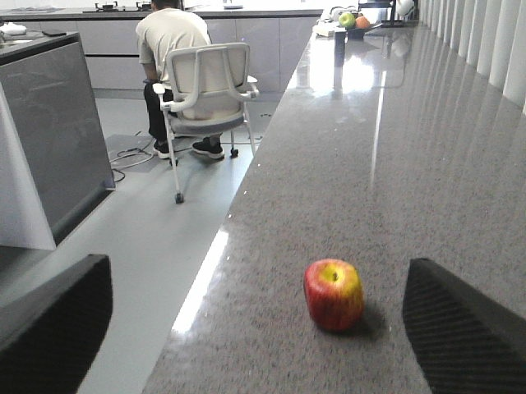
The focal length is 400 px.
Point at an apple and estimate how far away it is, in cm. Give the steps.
Location: (333, 294)
Edge pixels: (327, 259), (341, 331)
Size in the image = sqrt((341 - 327)^2 + (331 - 259)^2) = 73 px
Actual size ≈ 8.1 cm
Depth = focal length * actual size / size in the image = 400 * 8.1 / 73 = 44.4 cm
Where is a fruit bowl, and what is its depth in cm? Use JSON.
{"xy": [355, 20], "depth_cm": 217.9}
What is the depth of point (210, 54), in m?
2.079
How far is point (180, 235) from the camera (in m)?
2.140
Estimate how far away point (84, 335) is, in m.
0.103
